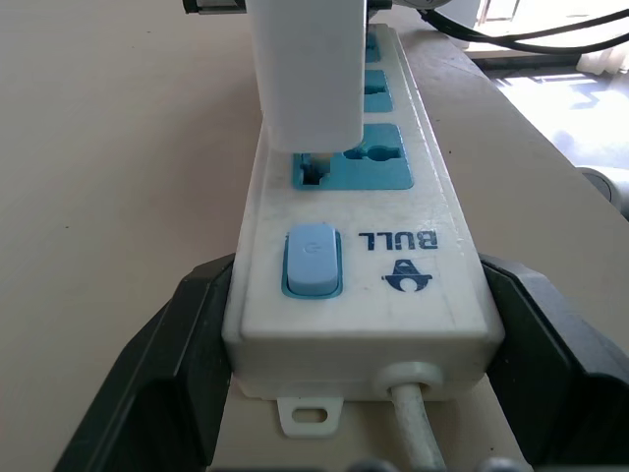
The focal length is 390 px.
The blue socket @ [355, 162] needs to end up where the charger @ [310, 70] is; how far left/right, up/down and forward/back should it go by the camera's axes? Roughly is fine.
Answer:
Left 1 centimetre; up 1 centimetre; back 4 centimetres
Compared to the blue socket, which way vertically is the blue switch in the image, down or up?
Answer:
Down
